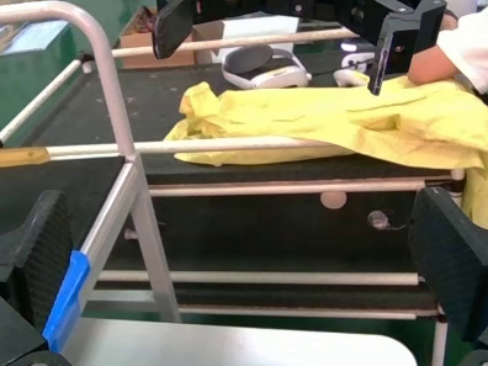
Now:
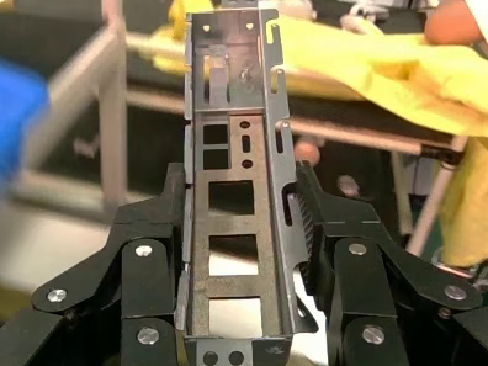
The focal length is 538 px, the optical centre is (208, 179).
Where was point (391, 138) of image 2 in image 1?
[395, 181]
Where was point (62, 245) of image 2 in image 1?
[121, 345]
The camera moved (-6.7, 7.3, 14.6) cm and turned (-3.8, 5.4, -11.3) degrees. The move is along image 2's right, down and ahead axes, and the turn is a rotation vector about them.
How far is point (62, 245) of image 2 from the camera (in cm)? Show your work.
In image 1: (121, 345)
Lens distortion: small
With the camera's turn undone = (121, 345) rotated by (3.8, -5.4, 11.3) degrees = (42, 285)
Parallax in y = 285 − 245 = 40 px
Pixels from centre = 285 − 179 = 106 px
Depth = (focal length × move down − pixels from centre × move ahead) / parallax = (538 × 7.3 − 106 × 14.6) / 40 = (3927.4 − 1547.6) / 40 = 2379.8 / 40 = 59.5 cm
